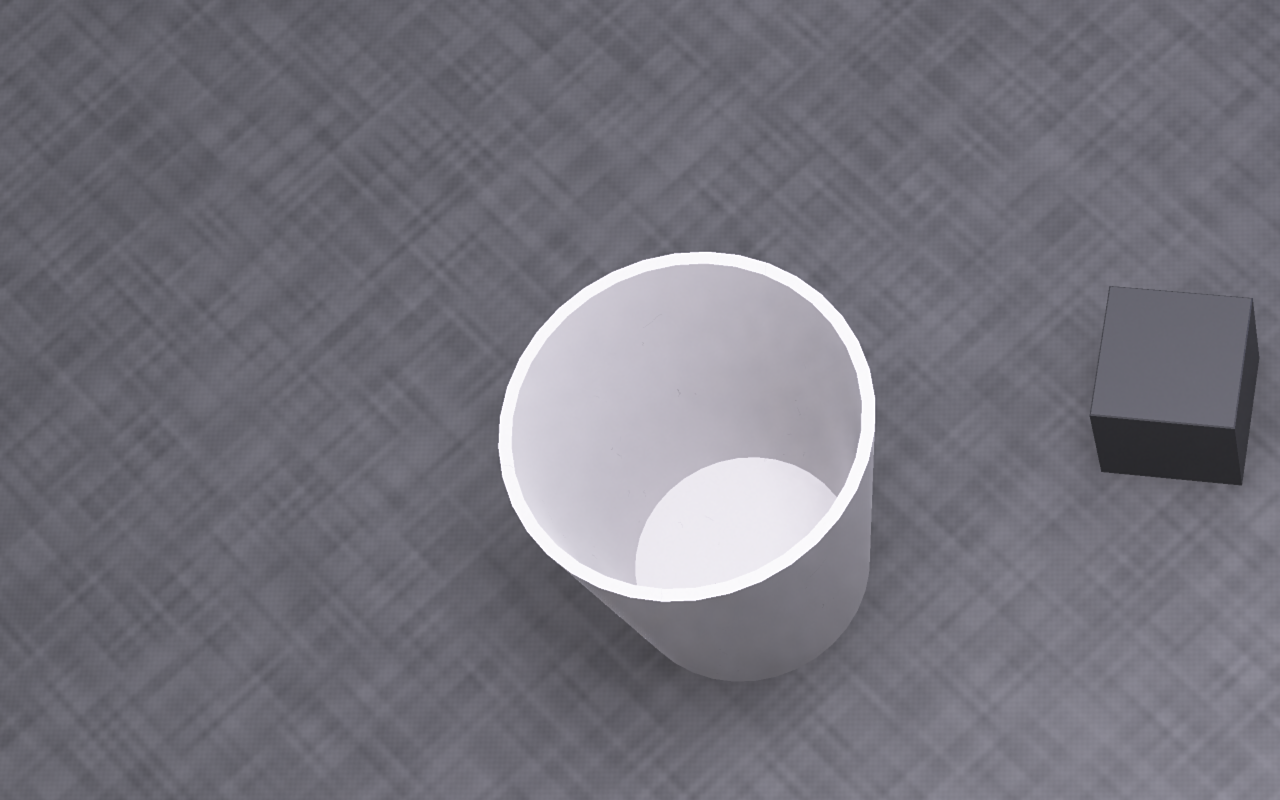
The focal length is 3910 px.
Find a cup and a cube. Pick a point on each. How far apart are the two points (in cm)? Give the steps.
Cup: at (701, 459), depth: about 97.5 cm
Cube: at (1175, 385), depth: about 93.0 cm
Offset across the image: about 11.4 cm
Depth offset = 97.5 - 93.0 = 4.5 cm
Total distance = sqrt(offset across the image^2 + depth offset^2) = sqrt(11.4^2 + 4.5^2) = 12.3 cm
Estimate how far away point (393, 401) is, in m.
1.007
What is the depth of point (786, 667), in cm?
95.0
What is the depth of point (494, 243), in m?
1.021
